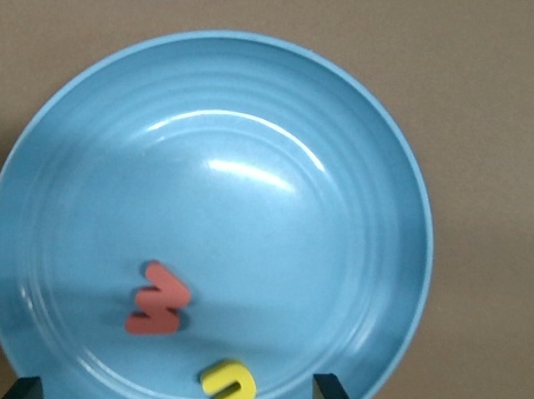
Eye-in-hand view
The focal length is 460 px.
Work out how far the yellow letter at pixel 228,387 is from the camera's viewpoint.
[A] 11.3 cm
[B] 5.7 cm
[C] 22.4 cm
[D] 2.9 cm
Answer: C
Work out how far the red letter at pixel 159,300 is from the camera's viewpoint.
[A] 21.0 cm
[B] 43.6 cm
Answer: A
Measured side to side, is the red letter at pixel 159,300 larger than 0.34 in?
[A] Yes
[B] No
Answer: A
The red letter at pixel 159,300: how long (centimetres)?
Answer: 3.1 cm
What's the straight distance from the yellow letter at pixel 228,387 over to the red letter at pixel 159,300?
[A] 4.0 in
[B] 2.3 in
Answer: B
